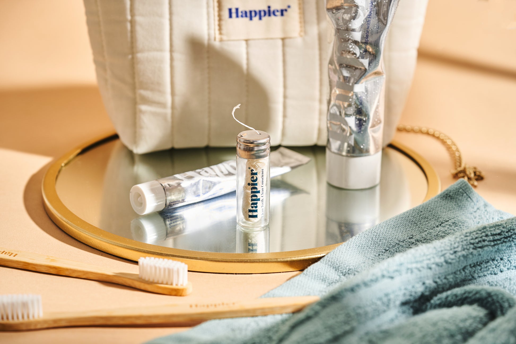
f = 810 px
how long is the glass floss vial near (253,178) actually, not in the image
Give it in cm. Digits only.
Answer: 6
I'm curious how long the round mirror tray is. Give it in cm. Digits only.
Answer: 26
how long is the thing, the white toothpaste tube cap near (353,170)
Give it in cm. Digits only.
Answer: 4
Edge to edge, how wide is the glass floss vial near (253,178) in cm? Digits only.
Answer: 2
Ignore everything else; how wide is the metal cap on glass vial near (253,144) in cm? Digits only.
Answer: 2
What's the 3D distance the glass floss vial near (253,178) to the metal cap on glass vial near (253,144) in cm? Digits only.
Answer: 2
